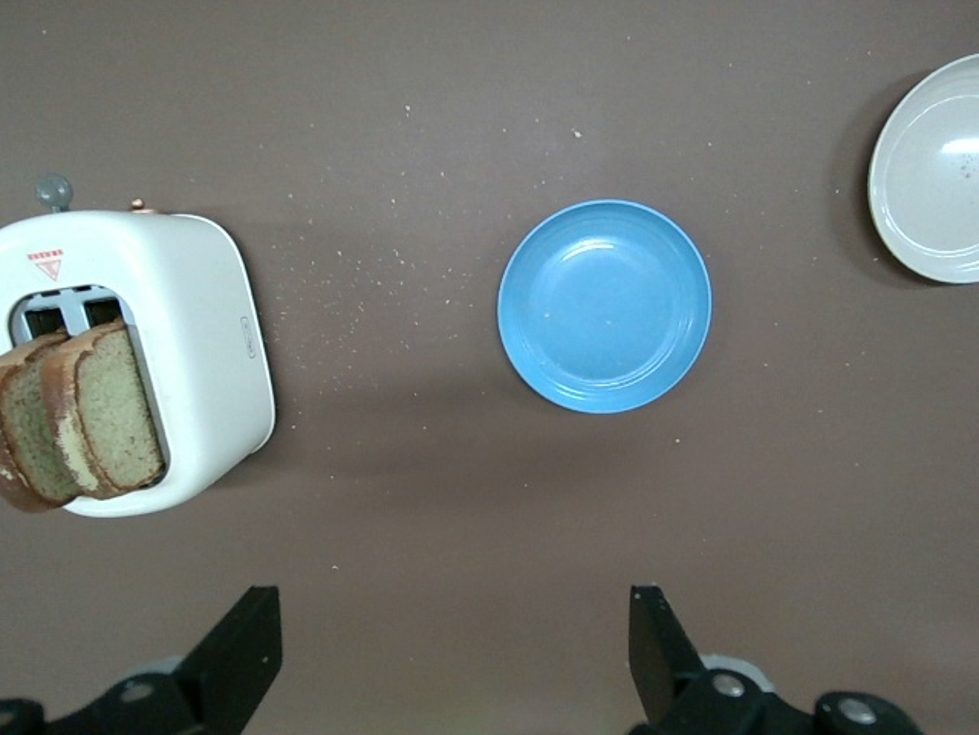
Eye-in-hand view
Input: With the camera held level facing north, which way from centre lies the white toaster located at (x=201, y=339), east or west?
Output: West
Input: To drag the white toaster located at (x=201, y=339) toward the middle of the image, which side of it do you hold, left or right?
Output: Right
